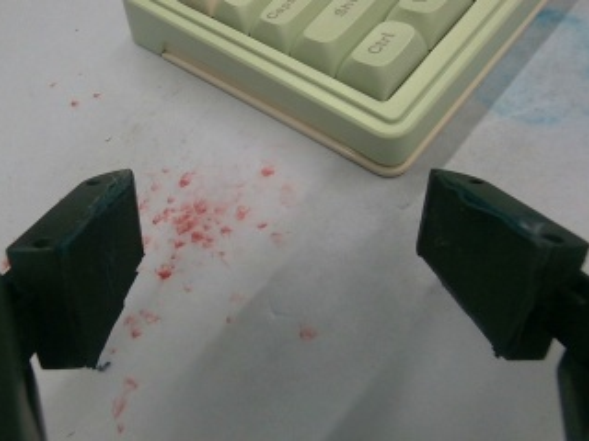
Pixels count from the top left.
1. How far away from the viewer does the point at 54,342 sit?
Close to 0.071 meters.
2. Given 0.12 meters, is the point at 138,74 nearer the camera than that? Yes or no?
No.
